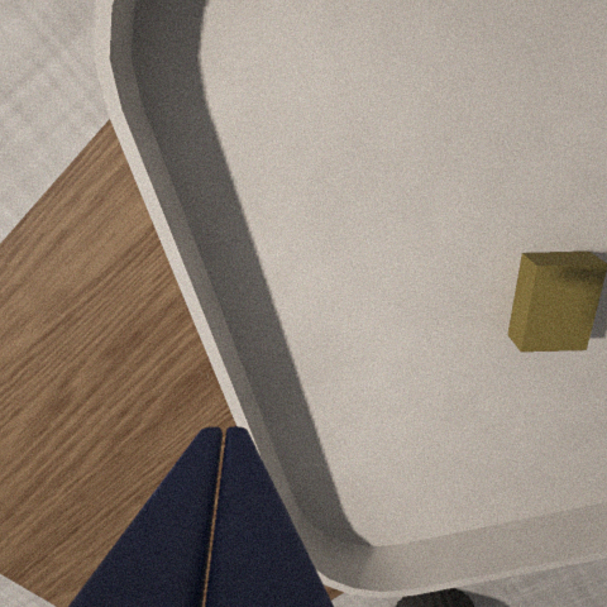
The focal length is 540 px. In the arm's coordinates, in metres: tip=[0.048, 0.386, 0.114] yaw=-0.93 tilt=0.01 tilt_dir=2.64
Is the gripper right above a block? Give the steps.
Block: pixel (555, 300)
Going straight down, the gripper lands at: (252, 227)
Offset right in the image: about 0.119 m
Offset up in the image: about -0.025 m
Image right, in the arm's axes = (cos(yaw), sin(yaw)) = (cos(-0.93), sin(-0.93)) = (0.598, -0.802)
Image up, in the arm's axes = (-sin(yaw), cos(yaw)) = (0.802, 0.598)
Move = offset right * image right + offset up * image up = 0.119 * (0.598, -0.802) + (-0.025) * (0.802, 0.598) = (0.051, -0.110) m
New position = tip + move = (0.048, 0.386) + (0.051, -0.110) = (0.099, 0.276) m
Length of the move = sqrt(0.051^2 + (-0.110)^2) = 0.121 m
Lined up (within 0.02 m)? 0.121 >= 0.02, so no
